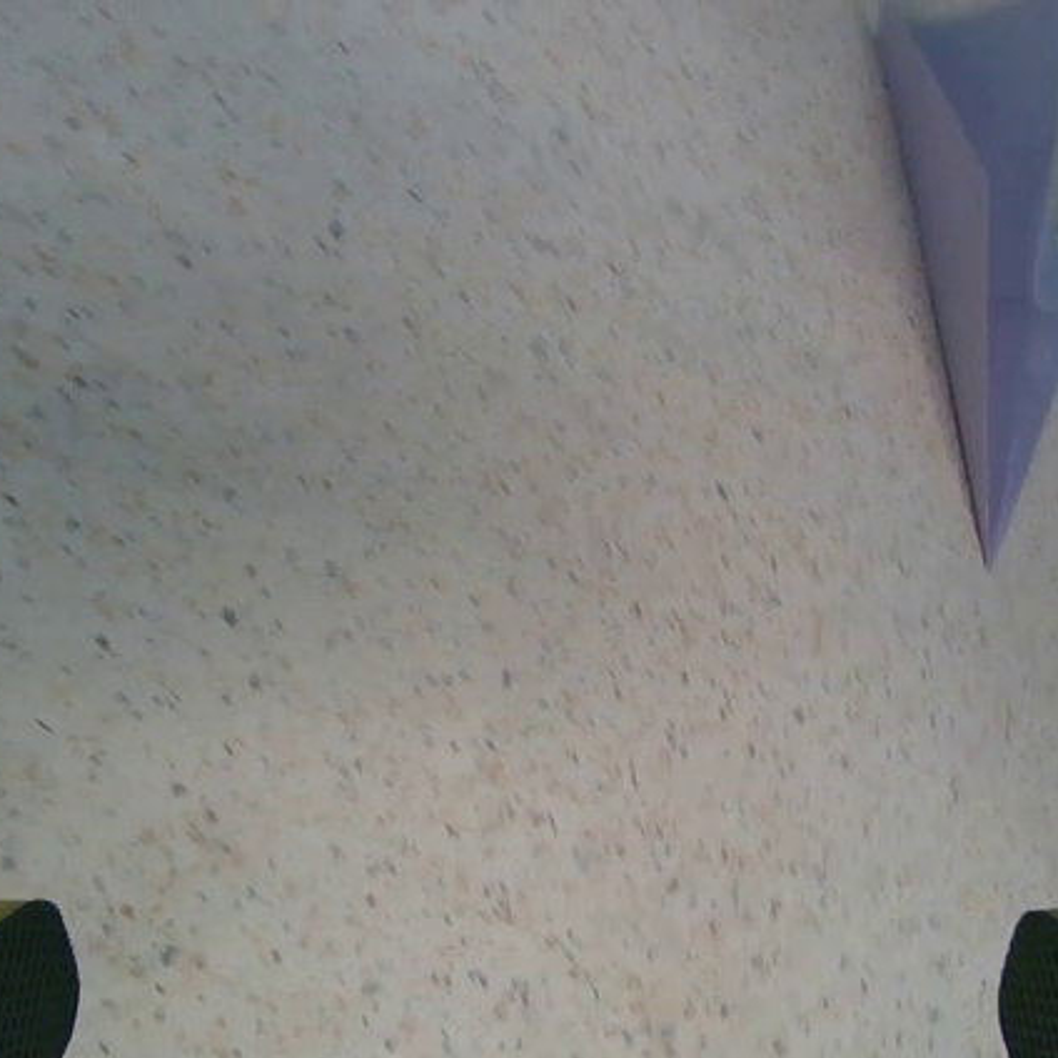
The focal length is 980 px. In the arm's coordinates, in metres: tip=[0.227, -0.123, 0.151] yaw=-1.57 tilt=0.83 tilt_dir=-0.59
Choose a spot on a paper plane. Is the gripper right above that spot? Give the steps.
Paper plane: at (994, 275)
Spot straight below the gripper: (204, 855)
Error right in the image ≈ 0.258 m
Error up in the image ≈ 0.197 m
Image right, in the arm's axes = (cos(yaw), sin(yaw)) = (cos(-1.57), sin(-1.57)) = (0.001, -1.000)
Image up, in the arm's axes = (-sin(yaw), cos(yaw)) = (1.000, 0.001)
Move = error right × image right + error up × image up = 0.258 × (0.001, -1.000) + 0.197 × (1.000, 0.001) = (0.197, -0.258) m
New position = tip + move = (0.227, -0.123) + (0.197, -0.258) = (0.424, -0.381) m
Length of the move = √(0.197² + (-0.258)²) = 0.325 m
Lined up (within 0.02 m)? 0.325 ≥ 0.02, so no
